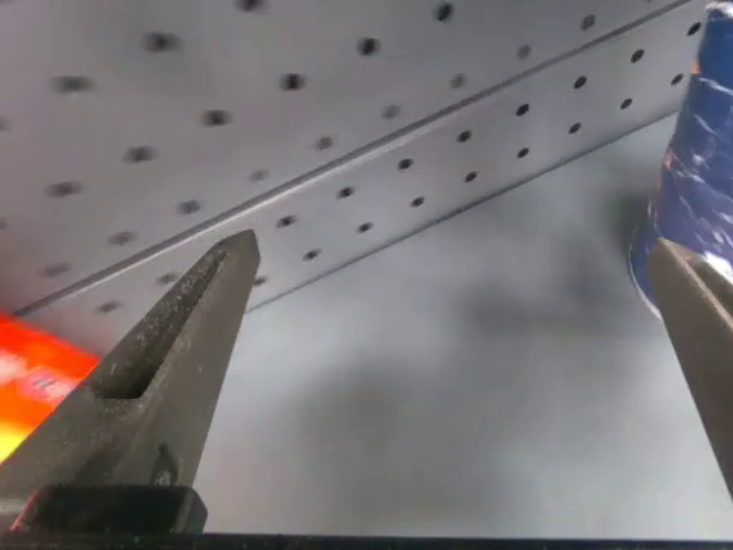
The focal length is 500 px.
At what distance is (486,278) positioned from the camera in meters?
0.20

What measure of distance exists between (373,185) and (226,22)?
0.08m

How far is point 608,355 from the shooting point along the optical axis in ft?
0.57

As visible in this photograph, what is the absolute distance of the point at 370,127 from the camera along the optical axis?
173 mm

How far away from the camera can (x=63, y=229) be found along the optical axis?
0.541 ft

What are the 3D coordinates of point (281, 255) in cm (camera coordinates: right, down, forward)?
(-3.3, -0.8, 20.7)

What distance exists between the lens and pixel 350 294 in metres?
0.22

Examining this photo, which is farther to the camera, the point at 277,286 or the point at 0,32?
the point at 277,286

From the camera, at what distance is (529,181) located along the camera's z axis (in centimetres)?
22.4

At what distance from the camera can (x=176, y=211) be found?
17.3 centimetres

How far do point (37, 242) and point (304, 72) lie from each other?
98 mm

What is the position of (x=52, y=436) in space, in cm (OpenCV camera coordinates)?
(-4.4, 2.3, 7.5)

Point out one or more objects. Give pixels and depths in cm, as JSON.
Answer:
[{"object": "shelf", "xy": [457, 405], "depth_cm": 18.1}]

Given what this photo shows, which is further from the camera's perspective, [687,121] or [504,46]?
[504,46]

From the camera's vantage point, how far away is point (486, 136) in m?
0.20

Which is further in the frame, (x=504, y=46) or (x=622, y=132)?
(x=622, y=132)

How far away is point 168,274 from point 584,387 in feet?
0.51
